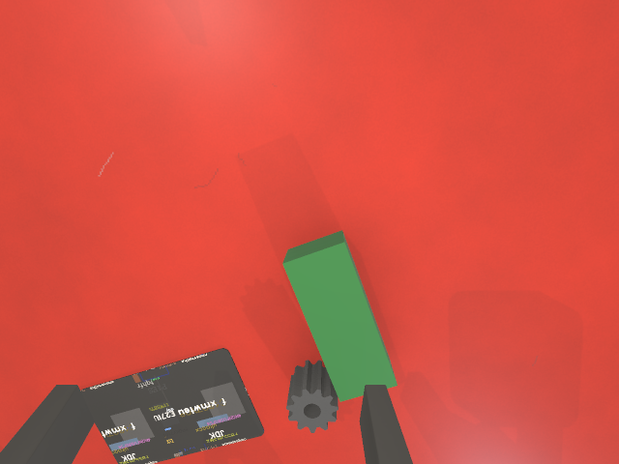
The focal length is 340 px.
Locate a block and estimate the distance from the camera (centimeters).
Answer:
[338, 315], 14.1 centimeters

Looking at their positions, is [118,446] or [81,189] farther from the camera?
[118,446]

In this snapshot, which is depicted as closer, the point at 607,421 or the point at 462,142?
the point at 462,142

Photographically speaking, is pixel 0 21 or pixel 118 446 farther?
pixel 118 446

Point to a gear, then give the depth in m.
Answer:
[311, 391], 0.150 m

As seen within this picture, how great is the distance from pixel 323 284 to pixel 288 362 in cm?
5.6

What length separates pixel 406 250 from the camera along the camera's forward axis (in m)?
0.153

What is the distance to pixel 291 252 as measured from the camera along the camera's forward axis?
0.148 metres

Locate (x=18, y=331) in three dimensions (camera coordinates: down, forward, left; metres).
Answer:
(0.050, 0.173, 0.147)

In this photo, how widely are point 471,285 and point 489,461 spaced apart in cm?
10.0

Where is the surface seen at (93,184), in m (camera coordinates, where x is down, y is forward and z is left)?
(-0.021, 0.153, 0.096)

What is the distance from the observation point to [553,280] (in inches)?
6.03

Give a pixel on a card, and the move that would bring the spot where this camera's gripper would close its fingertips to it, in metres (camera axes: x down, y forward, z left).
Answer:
(174, 409), offset (0.041, 0.076, 0.045)

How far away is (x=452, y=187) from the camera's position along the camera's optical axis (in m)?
0.145

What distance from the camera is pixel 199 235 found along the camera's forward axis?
0.156m

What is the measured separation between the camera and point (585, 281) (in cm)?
15.3

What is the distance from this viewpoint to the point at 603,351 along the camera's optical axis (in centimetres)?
16.0

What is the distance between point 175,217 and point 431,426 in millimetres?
163

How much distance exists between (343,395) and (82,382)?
5.37 inches

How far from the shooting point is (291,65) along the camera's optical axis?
0.450 ft
